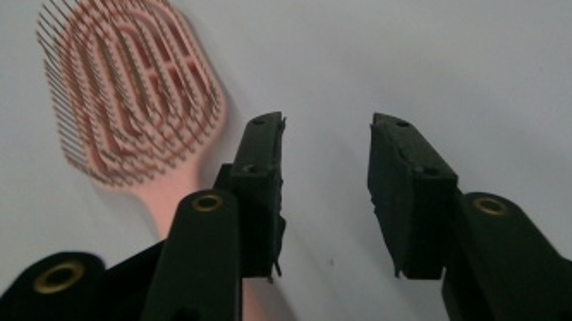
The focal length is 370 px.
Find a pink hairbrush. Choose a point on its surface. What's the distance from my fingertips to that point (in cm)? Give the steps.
Where the fingertips would meet: pixel (319, 136), depth ≈ 11.2 cm
Pink hairbrush: pixel (139, 103), depth ≈ 17.4 cm
Ahead = object depth - fingertip depth = 17.4 - 11.2 = 6.2 cm
Right of the fingertips ≈ -7.8 cm
Down from the fingertips ≈ -1.2 cm
Distance = √(ahead² + right² + down²) = √(6.2² + (-7.8)² + (-1.2)²) = 10.0 cm
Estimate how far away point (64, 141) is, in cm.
18.5
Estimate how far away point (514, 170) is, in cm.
15.6
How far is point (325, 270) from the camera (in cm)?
14.7
